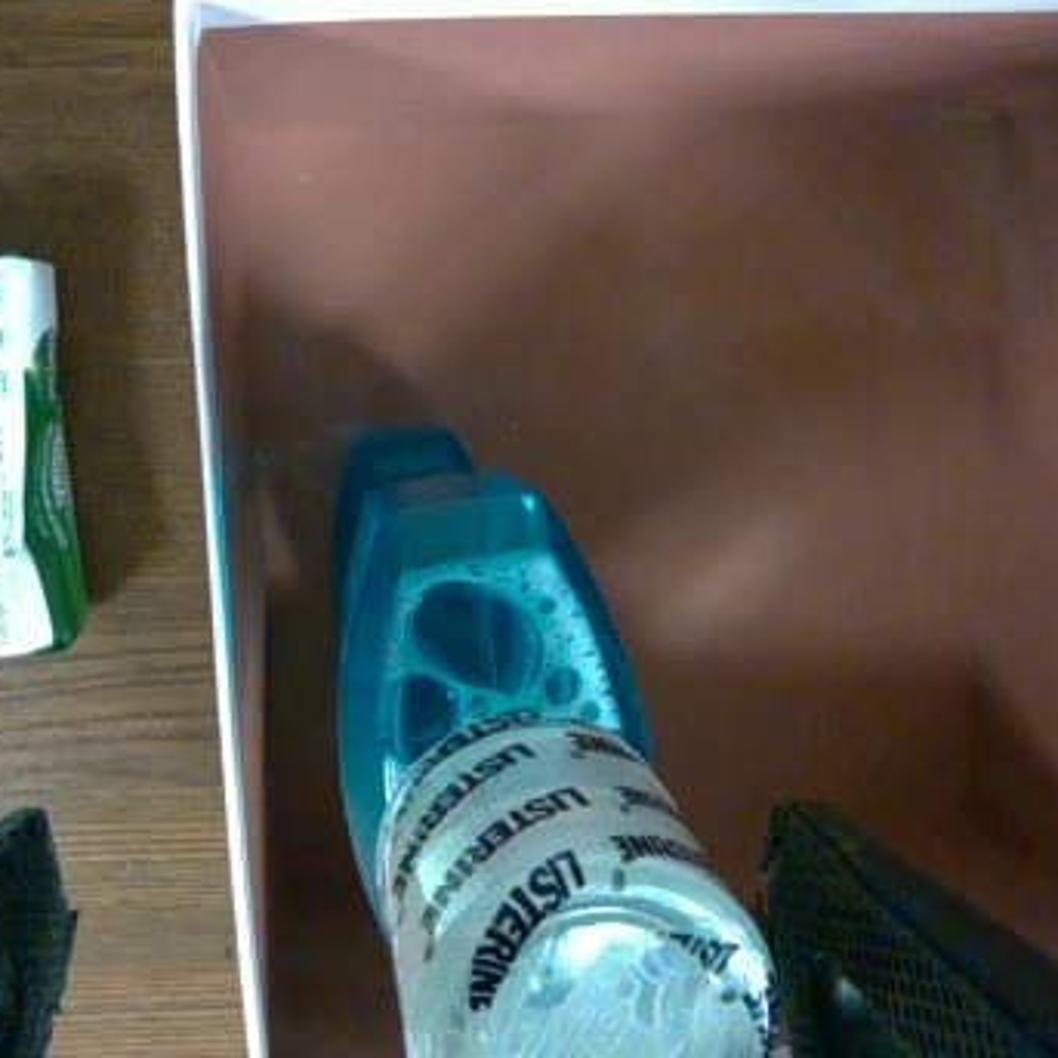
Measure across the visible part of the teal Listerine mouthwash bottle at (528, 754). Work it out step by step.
True size: about 3.8 cm
Edges: (345, 805), (642, 723)
Size in pixels = sqrt((642 - 345)^2 + (805 - 723)^2) = 308 px
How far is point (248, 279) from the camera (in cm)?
23.9
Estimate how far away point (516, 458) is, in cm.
25.1
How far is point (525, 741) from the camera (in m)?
0.100
